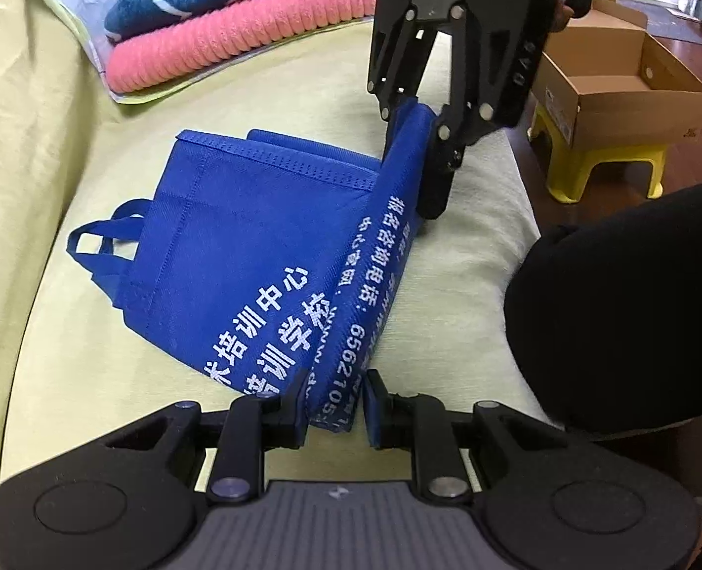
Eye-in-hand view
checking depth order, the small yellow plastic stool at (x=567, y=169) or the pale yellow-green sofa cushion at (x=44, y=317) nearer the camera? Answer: the pale yellow-green sofa cushion
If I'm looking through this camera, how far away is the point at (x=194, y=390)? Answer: approximately 21.6 cm
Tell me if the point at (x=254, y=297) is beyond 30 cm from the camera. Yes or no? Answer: no
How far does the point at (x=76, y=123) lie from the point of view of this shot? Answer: approximately 42.7 cm
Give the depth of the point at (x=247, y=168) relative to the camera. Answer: approximately 22.7 cm
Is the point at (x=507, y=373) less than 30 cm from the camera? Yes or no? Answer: yes
